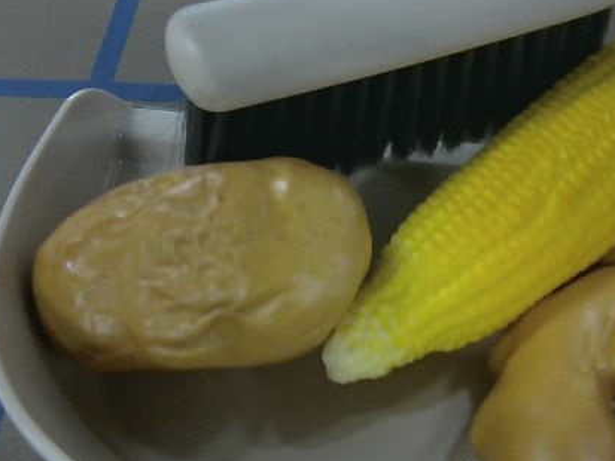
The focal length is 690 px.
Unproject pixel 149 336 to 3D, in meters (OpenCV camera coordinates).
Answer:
(-0.038, 0.026, 0.168)

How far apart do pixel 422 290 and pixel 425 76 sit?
6.6cm

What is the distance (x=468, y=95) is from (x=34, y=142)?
0.164 m

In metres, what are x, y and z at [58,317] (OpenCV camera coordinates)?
(-0.063, 0.022, 0.176)

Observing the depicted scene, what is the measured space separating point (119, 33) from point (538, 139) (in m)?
0.191

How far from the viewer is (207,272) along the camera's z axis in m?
0.169

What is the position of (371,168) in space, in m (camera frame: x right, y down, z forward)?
(0.023, -0.022, 0.248)

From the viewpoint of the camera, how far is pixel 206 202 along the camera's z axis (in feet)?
0.572

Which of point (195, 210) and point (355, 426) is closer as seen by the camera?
point (195, 210)

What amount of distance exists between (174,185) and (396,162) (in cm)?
9.6

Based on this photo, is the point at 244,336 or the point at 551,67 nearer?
the point at 244,336

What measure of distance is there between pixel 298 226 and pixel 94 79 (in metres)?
0.155

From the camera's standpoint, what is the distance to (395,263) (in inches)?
7.23

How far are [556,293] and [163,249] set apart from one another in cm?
10.7

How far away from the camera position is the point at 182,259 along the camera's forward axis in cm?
17.1

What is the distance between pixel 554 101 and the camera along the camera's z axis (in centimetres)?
20.1

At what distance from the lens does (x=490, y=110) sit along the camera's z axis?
21.6 cm

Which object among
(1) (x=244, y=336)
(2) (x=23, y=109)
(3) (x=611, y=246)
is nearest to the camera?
(1) (x=244, y=336)

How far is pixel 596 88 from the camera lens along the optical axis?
7.87 inches

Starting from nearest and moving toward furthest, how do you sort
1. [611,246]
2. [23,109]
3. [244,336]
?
[244,336]
[611,246]
[23,109]

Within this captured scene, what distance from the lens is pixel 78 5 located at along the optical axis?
12.31 inches

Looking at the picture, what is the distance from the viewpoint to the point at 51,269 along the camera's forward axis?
17.9cm

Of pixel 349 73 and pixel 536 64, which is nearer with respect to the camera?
pixel 349 73
